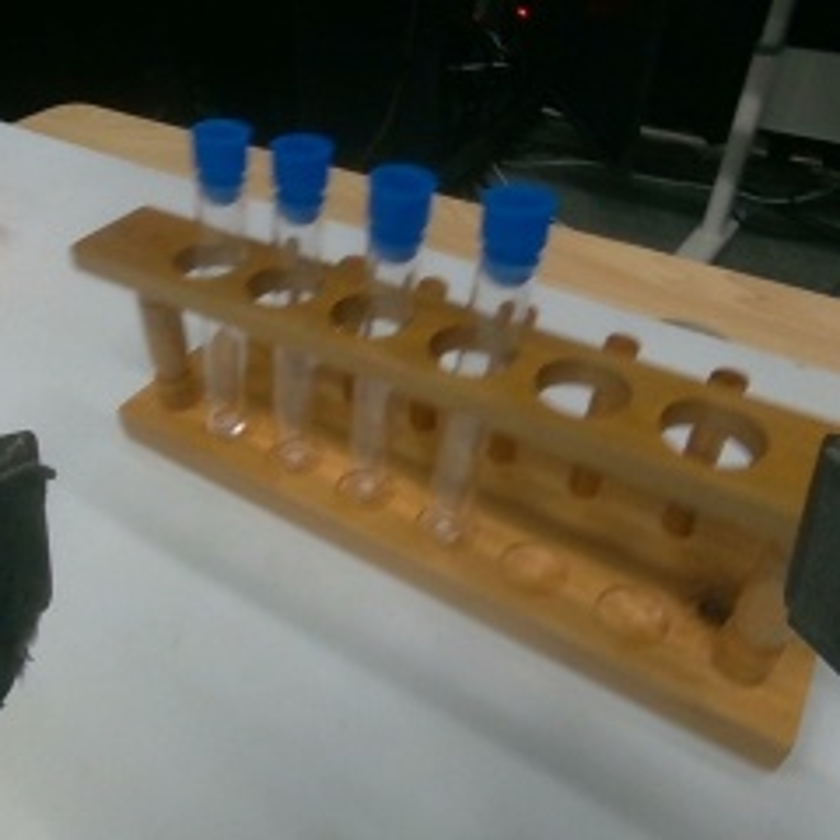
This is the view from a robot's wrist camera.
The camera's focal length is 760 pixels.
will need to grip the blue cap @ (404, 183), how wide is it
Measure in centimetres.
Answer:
1.5
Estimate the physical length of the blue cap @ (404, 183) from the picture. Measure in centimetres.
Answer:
2.2
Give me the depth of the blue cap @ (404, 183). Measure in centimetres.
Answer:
17.8
